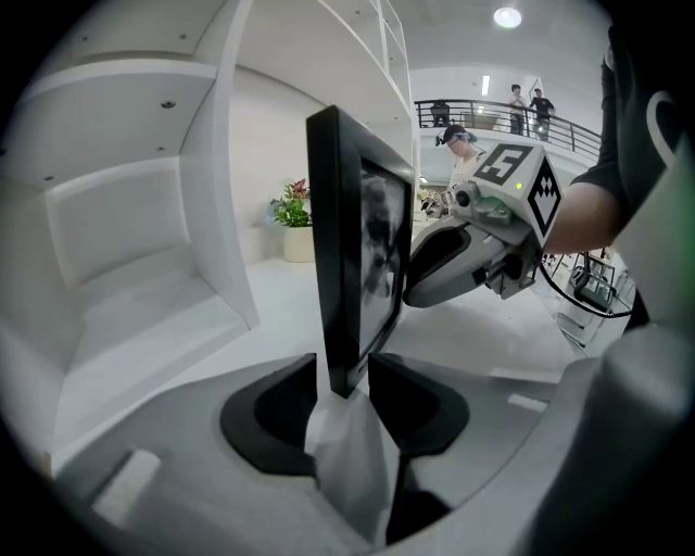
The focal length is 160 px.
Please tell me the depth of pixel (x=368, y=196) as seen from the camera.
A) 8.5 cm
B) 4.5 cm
A
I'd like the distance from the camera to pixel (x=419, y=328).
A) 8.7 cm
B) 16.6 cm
B
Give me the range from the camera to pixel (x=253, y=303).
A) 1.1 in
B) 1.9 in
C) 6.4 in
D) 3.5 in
C
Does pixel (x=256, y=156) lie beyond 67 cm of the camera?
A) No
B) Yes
A
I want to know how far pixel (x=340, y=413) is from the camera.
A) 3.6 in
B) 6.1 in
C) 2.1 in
A
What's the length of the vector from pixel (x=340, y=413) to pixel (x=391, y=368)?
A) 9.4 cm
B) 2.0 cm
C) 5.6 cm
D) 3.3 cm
C
